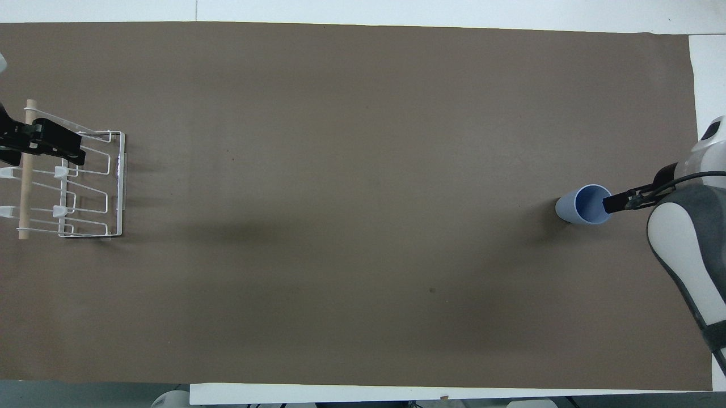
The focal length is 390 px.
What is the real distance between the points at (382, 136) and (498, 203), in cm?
29.8
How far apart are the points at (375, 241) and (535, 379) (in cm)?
44.7
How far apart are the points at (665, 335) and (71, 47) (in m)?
1.468
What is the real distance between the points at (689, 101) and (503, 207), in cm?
49.6
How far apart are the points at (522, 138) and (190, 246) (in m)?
0.772
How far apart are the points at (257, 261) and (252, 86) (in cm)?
39.5
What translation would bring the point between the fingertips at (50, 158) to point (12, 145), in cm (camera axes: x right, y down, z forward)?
2.4, -0.6, -8.6
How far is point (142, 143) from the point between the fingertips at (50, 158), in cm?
31.2
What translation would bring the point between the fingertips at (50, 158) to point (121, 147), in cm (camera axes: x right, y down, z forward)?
-8.4, -6.1, 29.7
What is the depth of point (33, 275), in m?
0.838
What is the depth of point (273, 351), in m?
0.821
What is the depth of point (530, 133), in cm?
87.3
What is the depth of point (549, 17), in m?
0.889
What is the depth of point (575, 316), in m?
0.837
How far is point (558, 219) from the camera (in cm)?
84.7
